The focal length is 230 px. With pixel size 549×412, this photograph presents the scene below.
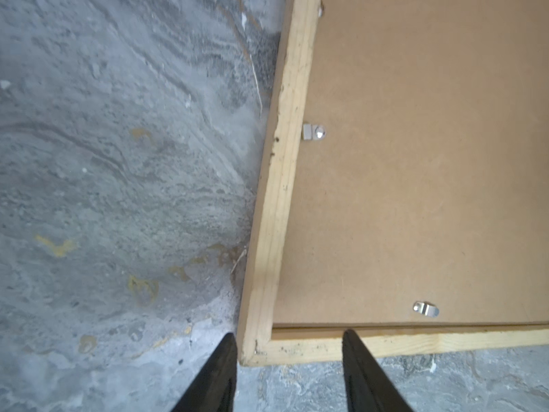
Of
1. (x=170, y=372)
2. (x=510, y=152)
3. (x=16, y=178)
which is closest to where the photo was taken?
(x=16, y=178)

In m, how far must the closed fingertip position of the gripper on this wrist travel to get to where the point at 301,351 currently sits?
0.051

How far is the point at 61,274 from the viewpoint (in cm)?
11.6

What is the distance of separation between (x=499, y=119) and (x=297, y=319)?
22.4cm

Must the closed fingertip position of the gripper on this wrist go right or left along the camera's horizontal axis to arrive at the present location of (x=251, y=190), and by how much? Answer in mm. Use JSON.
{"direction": "left", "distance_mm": 19}

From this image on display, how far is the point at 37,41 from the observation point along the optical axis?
110mm

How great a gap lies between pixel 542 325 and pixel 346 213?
0.878 ft

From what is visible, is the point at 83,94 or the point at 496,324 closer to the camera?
the point at 83,94

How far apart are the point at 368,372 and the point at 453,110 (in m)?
0.188

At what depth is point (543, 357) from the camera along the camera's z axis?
231mm

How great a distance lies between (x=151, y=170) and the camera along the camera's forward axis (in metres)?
0.123

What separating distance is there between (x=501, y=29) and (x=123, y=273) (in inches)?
12.34

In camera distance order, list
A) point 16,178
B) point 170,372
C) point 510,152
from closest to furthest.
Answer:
point 16,178, point 170,372, point 510,152

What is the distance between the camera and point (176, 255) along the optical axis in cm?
12.8

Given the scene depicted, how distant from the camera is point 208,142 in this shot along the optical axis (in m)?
0.130

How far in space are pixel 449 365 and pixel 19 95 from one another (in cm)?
32.8

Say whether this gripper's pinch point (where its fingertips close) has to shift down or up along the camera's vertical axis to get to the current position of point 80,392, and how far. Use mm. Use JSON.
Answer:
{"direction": "down", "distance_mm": 34}

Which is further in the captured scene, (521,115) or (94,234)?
(521,115)

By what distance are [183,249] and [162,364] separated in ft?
0.196

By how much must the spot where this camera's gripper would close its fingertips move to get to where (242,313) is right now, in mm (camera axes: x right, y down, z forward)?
(-23, 4, 38)

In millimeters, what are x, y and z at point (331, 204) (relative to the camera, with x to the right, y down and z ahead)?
(37, -1, 147)

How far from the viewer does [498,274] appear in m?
0.195

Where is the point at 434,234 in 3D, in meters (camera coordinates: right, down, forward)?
(0.124, 0.021, 0.170)

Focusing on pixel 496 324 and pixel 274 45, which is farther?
pixel 496 324

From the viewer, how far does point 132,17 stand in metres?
0.118

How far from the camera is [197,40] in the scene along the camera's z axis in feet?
0.413

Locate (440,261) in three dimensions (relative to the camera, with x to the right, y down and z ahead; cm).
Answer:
(13.3, 4.2, 17.4)
